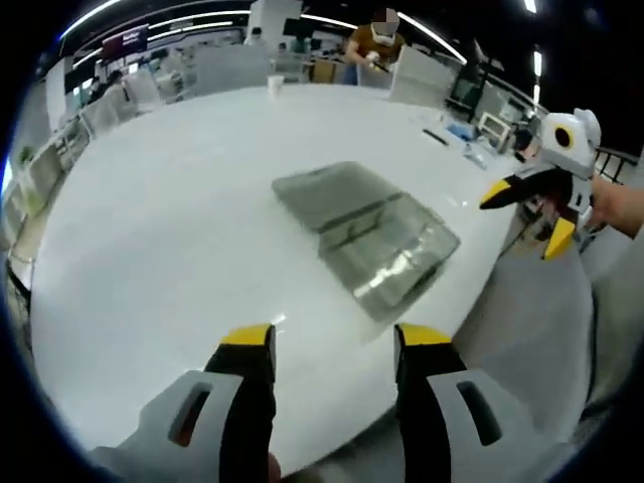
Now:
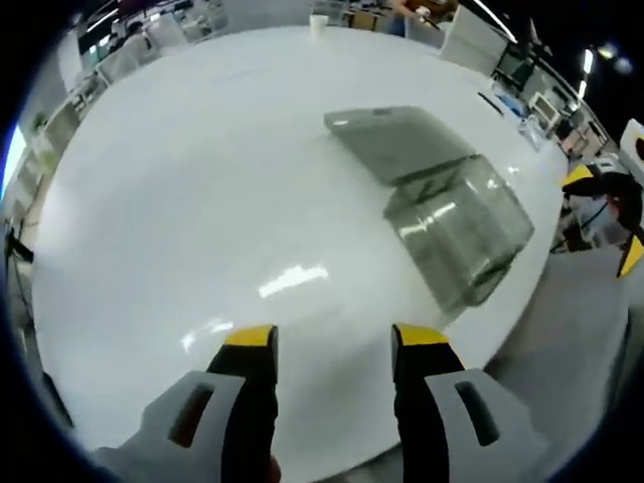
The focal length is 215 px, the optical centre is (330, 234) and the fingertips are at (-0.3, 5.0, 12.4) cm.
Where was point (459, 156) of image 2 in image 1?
[376, 200]
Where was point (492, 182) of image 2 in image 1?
[417, 213]
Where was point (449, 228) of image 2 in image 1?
[376, 258]
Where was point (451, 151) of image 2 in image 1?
[375, 195]
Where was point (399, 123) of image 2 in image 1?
[331, 179]
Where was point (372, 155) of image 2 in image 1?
[305, 211]
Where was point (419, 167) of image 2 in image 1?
[339, 214]
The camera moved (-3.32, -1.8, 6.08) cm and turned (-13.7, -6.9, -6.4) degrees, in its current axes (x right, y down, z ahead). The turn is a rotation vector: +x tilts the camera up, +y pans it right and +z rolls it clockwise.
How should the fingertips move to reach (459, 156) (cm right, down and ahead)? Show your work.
Match in image 1: (376, 200)
Lens distortion: too large to triangulate
Depth by eye: about 21.4 cm
Right of the camera: about 15.7 cm
Down from the camera: about -9.5 cm
Offset = (right, down, depth) - fingertips = (15.7, -9.5, 21.4) - (-0.3, 5.0, 12.4) = (16.0, -14.5, 9.0) cm
Between the fingers? no
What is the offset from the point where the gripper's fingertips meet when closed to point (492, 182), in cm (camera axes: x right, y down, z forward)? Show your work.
Match in image 1: (417, 213)
Lens distortion: too large to triangulate
Depth by eye: about 20.4 cm
Right of the camera: about 20.1 cm
Down from the camera: about -6.4 cm
Offset = (right, down, depth) - fingertips = (20.1, -6.4, 20.4) - (-0.3, 5.0, 12.4) = (20.4, -11.4, 8.0) cm
Between the fingers? no
